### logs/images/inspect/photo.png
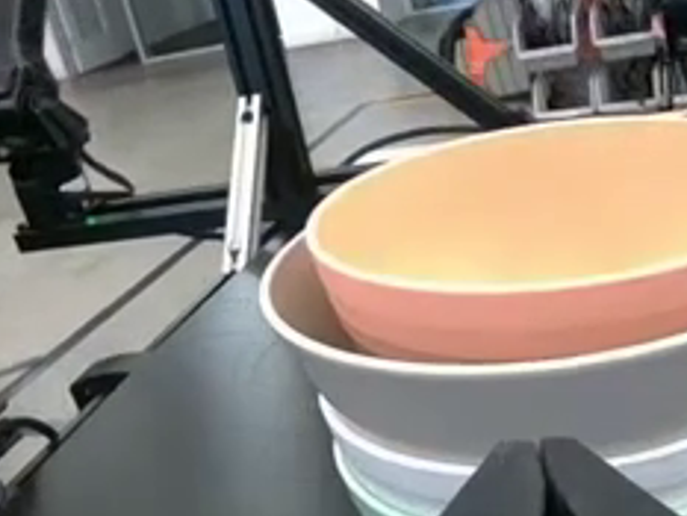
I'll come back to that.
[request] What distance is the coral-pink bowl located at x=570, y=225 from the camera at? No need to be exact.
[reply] 32 cm.
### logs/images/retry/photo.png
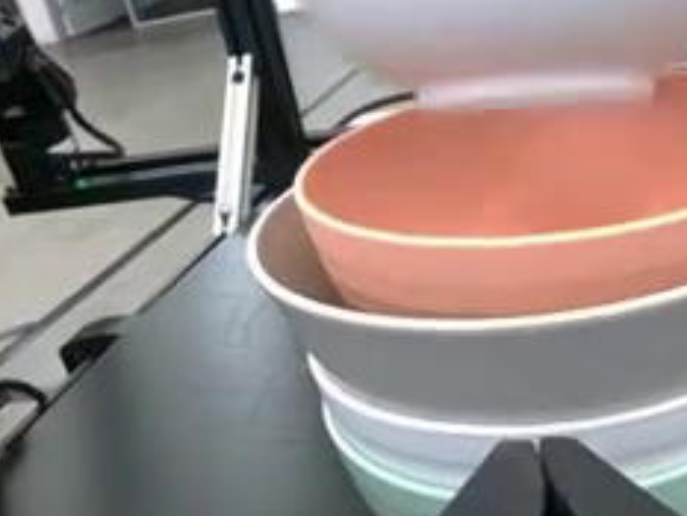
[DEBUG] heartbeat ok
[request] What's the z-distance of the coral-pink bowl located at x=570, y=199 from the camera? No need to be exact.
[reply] 30 cm.
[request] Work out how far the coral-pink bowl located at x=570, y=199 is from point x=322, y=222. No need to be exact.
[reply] 10 cm.
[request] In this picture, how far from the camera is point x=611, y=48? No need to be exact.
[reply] 25 cm.
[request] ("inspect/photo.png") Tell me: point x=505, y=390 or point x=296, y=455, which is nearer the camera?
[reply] Point x=505, y=390.
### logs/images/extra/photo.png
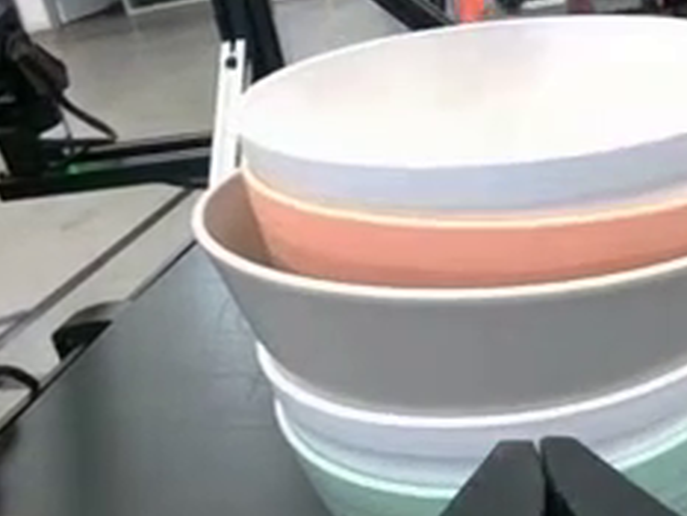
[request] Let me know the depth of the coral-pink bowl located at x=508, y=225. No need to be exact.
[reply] 20 cm.
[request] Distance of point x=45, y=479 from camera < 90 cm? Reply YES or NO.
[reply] YES.
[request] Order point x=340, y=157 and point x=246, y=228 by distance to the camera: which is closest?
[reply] Point x=340, y=157.
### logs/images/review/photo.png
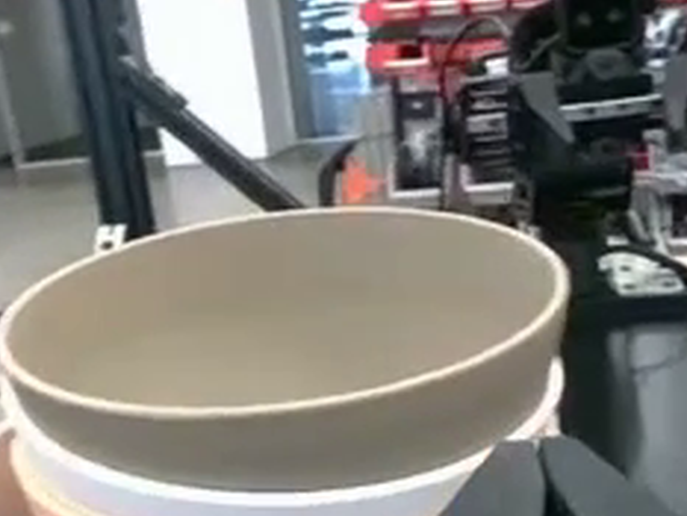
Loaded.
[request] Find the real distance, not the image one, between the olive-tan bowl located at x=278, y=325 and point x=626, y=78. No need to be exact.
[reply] 34 cm.
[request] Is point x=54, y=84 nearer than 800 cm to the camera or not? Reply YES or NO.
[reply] YES.
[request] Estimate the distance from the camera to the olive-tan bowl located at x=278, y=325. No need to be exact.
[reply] 32 cm.
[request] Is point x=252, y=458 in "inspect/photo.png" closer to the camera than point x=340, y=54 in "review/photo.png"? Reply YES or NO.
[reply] YES.
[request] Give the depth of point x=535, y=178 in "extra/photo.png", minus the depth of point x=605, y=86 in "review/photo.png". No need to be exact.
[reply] -38 cm.
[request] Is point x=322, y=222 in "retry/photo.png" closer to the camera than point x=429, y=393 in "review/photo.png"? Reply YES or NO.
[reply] NO.
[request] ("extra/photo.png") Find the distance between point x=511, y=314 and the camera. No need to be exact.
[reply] 20 cm.
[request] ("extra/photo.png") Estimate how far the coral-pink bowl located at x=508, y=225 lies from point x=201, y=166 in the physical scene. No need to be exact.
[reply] 66 cm.
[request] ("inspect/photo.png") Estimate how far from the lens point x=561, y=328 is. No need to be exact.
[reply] 21 cm.
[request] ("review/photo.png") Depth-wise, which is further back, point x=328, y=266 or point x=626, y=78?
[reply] Point x=626, y=78.
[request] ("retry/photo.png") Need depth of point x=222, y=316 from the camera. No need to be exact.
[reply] 57 cm.
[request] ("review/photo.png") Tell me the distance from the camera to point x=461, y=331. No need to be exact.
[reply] 30 cm.
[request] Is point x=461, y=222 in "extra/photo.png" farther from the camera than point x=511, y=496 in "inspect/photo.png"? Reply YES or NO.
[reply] YES.
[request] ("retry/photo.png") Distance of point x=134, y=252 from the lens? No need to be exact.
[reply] 320 cm.
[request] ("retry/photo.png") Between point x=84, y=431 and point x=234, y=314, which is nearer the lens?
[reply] Point x=84, y=431.
